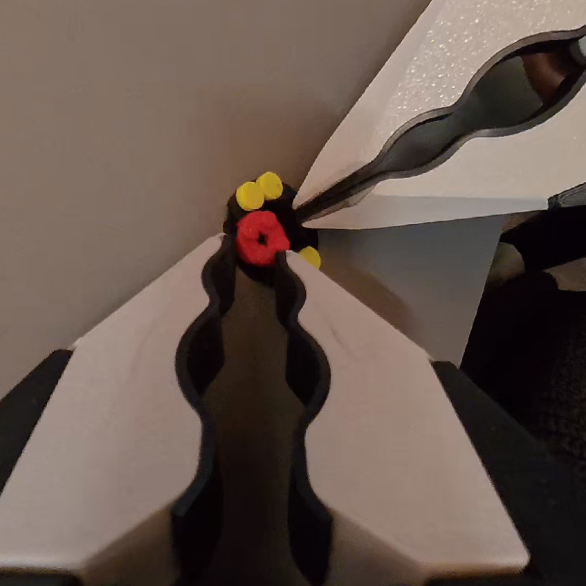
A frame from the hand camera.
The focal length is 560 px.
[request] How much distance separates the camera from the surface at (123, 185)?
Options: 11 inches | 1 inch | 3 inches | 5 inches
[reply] 5 inches
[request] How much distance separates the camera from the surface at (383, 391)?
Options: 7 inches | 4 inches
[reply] 4 inches
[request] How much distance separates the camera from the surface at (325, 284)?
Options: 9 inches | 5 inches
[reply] 5 inches
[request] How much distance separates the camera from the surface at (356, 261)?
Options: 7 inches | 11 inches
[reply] 7 inches
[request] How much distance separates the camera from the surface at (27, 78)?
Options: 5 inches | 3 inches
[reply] 5 inches
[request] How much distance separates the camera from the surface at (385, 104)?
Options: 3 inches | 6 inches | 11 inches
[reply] 6 inches
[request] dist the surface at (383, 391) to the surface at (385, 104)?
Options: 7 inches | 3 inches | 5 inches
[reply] 3 inches
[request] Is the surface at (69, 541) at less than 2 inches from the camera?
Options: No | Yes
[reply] No
